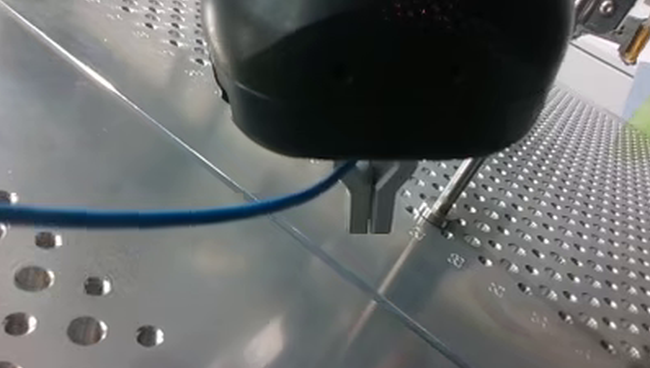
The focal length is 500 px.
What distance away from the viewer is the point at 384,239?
20.2 cm

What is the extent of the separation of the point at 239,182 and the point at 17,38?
11.6 centimetres

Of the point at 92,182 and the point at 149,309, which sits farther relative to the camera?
the point at 92,182

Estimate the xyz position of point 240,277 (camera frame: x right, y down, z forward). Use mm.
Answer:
(-26, 29, 152)

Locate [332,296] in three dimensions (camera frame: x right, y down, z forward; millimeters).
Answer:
(2, 37, 161)

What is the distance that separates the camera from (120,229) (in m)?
0.148

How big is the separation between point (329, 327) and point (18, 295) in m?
0.082

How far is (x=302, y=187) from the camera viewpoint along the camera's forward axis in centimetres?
21.0

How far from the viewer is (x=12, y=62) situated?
0.647ft

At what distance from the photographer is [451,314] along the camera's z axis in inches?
7.04

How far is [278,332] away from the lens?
0.459 ft

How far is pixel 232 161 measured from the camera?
0.670ft

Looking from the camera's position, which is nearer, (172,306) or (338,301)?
(172,306)

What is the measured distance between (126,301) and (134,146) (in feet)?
0.243

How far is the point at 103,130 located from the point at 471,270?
157 millimetres

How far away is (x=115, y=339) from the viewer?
0.118m

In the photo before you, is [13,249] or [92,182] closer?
[13,249]
